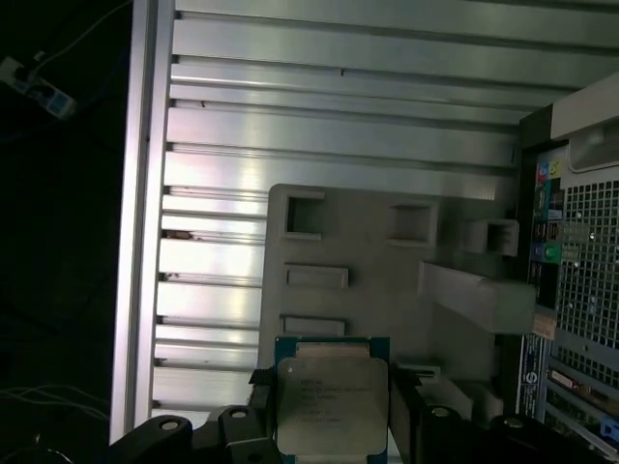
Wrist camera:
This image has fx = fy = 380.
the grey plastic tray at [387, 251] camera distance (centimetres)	34.8
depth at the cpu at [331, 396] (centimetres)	14.1
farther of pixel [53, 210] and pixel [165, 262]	pixel [53, 210]
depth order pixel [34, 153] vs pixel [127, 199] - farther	pixel [34, 153]
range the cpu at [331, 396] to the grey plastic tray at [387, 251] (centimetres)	22.1
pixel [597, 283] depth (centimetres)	26.3
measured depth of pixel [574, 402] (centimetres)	29.5
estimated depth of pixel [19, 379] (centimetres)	116.4
